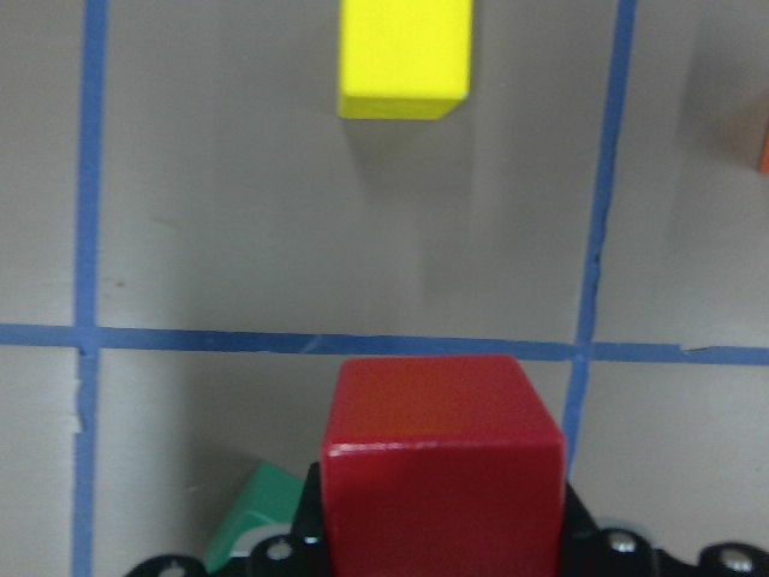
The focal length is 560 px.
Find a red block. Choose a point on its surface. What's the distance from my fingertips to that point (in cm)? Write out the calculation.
Where the fingertips would meet: pixel (430, 490), depth ≈ 16.0 cm
Red block: pixel (445, 462), depth ≈ 11.1 cm
Ahead = object depth − fingertip depth = 11.1 − 16.0 = -4.9 cm
Right of the fingertips ≈ -0.1 cm
Down from the fingertips ≈ -2.4 cm
Distance = √(ahead² + right² + down²) = √((-4.9)² + (-0.1)² + (-2.4)²) = 5.5 cm
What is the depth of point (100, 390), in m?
0.25
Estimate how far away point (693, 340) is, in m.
0.29
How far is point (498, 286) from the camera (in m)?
0.27
